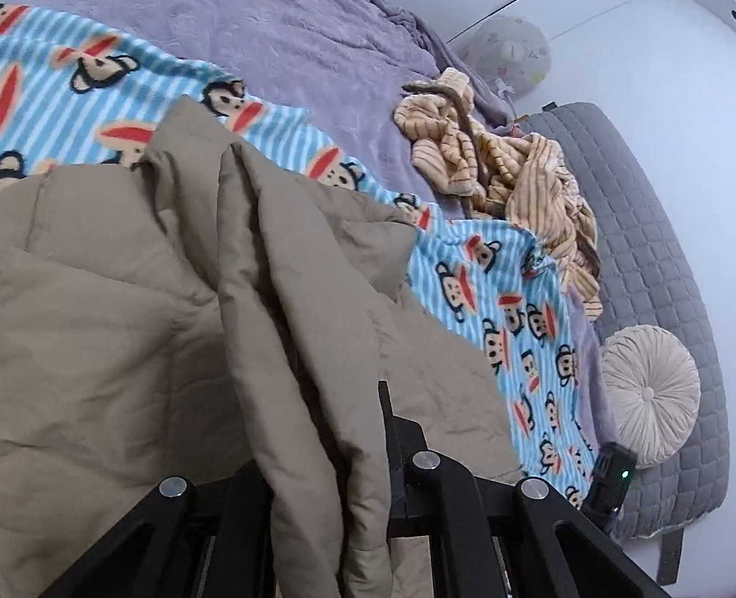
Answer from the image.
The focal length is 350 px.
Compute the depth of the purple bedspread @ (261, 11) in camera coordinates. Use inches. 14.6 in.
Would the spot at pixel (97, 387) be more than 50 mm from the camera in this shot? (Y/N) Y.
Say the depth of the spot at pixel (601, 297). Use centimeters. 87.7 cm.
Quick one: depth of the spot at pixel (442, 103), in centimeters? 56.6 cm.
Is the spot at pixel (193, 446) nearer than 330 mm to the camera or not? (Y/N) Y.
